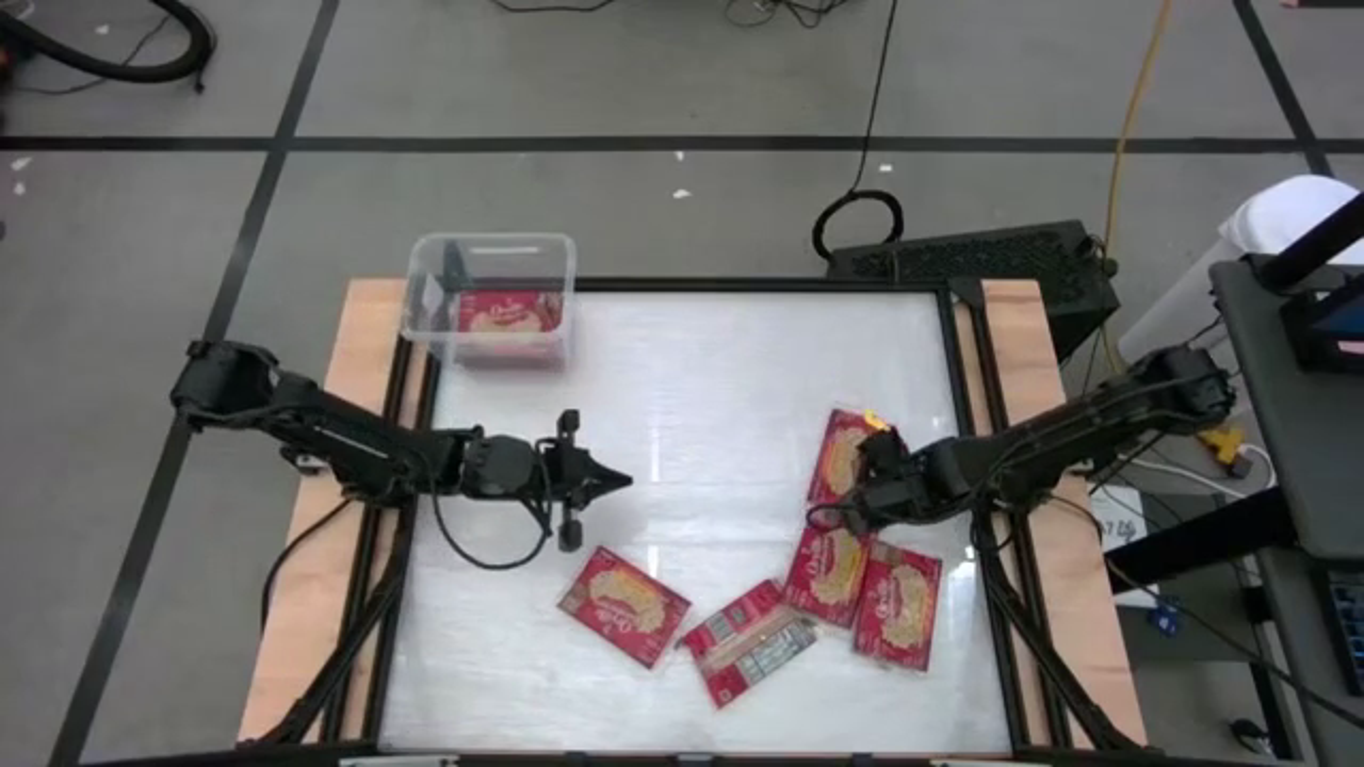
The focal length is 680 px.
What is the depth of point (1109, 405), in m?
0.68
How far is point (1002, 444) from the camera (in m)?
0.73
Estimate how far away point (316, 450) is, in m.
0.82
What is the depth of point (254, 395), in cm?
73.3
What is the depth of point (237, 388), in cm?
71.0
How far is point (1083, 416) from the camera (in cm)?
69.4
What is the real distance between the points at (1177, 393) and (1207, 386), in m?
0.03
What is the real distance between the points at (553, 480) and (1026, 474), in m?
0.60
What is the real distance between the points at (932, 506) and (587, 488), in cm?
42.0
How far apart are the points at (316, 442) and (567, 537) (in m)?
0.33
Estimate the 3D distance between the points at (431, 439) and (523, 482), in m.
0.12
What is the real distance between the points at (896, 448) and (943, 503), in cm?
11.1
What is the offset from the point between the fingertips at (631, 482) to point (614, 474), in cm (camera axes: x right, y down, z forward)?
-2.2, -1.4, -1.5
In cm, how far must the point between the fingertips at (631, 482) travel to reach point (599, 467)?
5.3
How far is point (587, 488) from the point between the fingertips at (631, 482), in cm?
7.3
